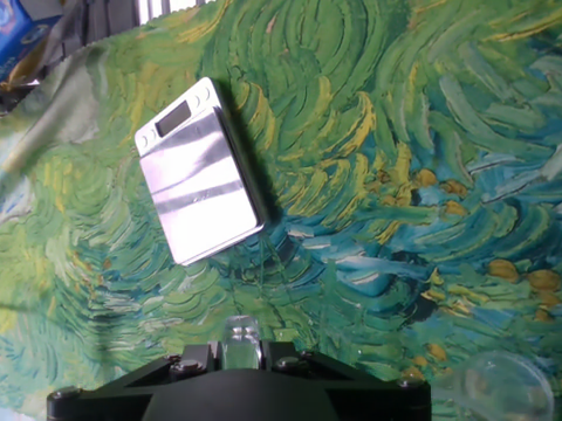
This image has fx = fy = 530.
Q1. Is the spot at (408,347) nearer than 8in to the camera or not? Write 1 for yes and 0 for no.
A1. 0

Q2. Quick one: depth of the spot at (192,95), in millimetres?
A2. Around 414mm.

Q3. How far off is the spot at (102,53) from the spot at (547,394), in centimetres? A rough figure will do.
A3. About 43cm apart.

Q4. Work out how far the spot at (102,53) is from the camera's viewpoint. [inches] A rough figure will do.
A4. I'd estimate 19in.

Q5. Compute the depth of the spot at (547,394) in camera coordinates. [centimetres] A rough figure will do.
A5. I'd estimate 29cm.

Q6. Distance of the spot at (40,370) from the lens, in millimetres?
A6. Its depth is about 638mm.

